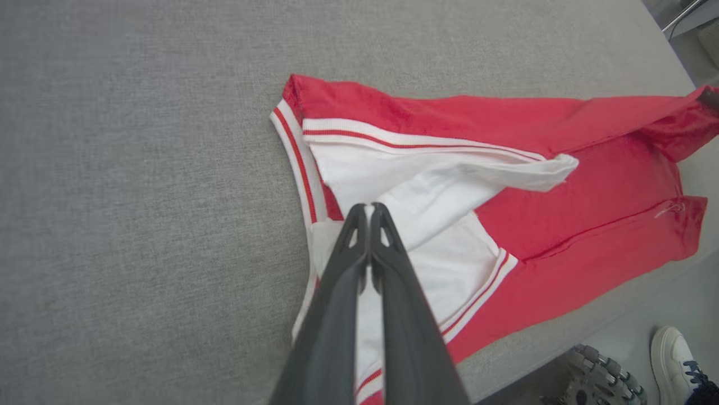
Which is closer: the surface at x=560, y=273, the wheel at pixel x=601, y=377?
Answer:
The surface at x=560, y=273
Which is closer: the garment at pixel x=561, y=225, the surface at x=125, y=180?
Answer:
The surface at x=125, y=180
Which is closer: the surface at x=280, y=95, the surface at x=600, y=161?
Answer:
The surface at x=280, y=95
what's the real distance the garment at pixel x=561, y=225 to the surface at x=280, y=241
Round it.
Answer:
Approx. 23cm
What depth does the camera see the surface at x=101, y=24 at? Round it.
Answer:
Approx. 17cm
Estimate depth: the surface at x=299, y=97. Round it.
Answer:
Approx. 18cm
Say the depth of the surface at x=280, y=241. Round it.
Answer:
Approx. 17cm
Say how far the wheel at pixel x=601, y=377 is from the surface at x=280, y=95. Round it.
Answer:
Approx. 63cm
